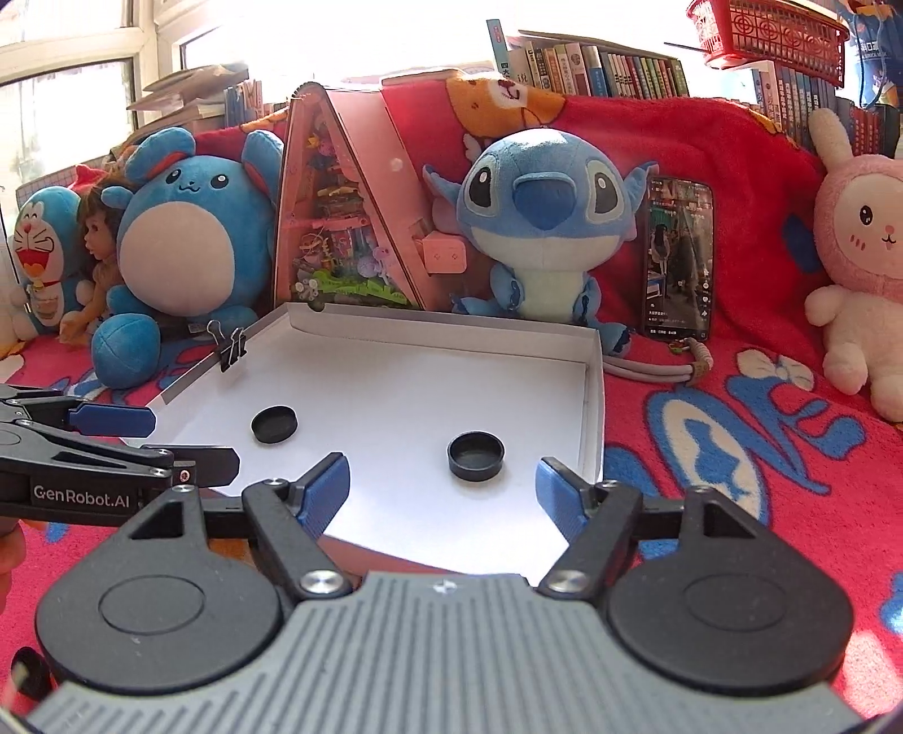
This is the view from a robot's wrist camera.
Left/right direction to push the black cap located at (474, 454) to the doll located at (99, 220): left.
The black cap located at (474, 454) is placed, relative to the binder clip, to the right in this shot.
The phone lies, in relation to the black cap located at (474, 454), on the right side of it in the image.
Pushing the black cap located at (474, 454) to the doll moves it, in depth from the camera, farther
